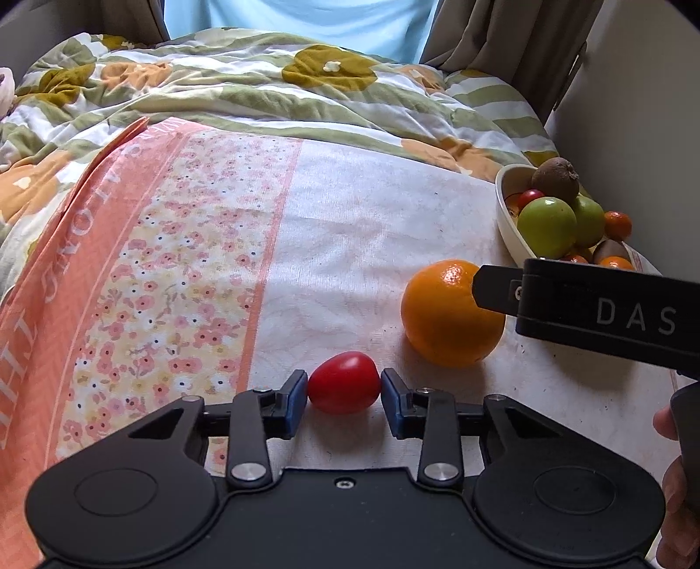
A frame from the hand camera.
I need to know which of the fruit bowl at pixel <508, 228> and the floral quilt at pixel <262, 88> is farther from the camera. the floral quilt
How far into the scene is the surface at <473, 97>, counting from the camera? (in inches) 33.8 inches
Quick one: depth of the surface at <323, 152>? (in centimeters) 27.1 centimeters
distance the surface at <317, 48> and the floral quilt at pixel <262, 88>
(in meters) 0.264 meters
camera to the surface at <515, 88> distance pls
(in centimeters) 98.5 centimeters
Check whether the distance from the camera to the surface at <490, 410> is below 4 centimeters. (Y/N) N
